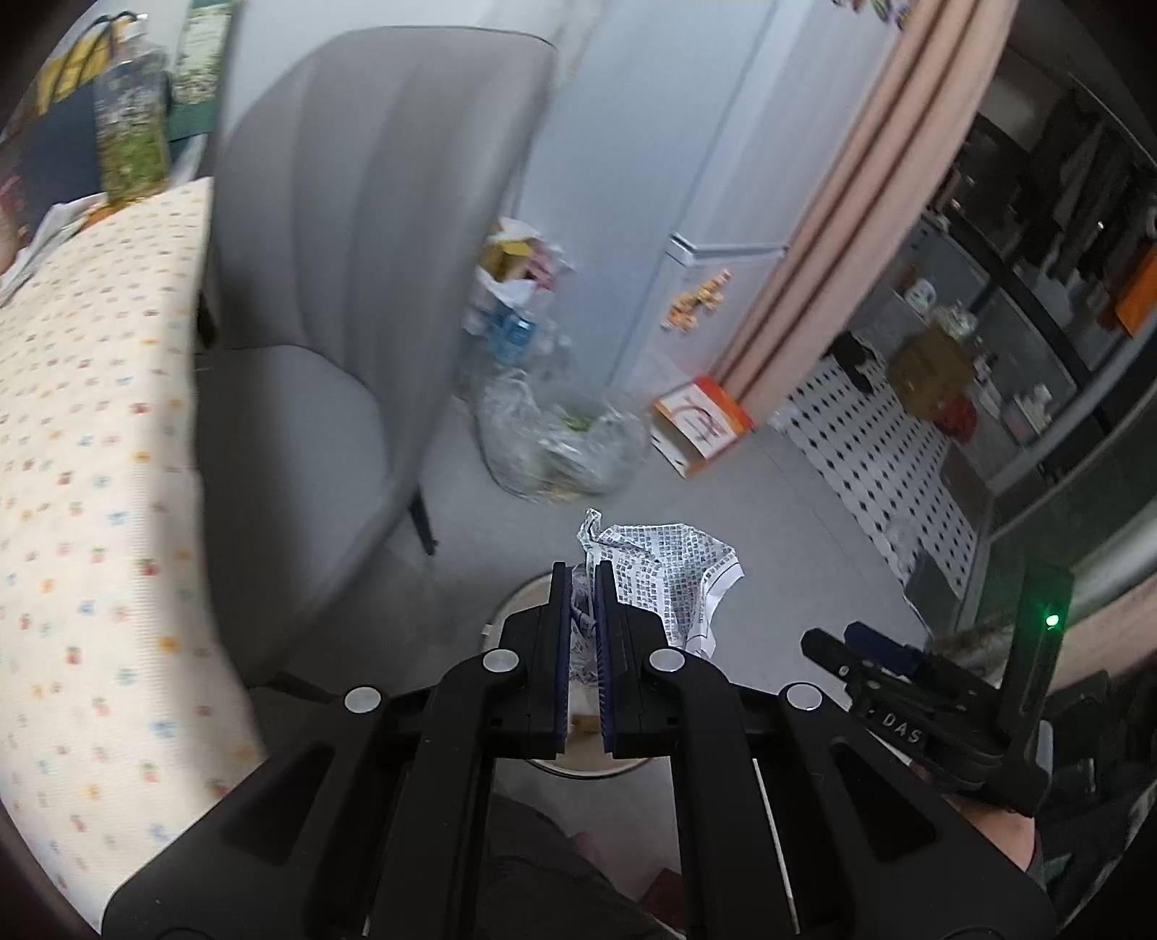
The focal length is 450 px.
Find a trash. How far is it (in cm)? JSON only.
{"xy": [552, 442], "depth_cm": 90.8}
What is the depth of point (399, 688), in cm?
71.8
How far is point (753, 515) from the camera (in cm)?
119.0
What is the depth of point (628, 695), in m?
0.072
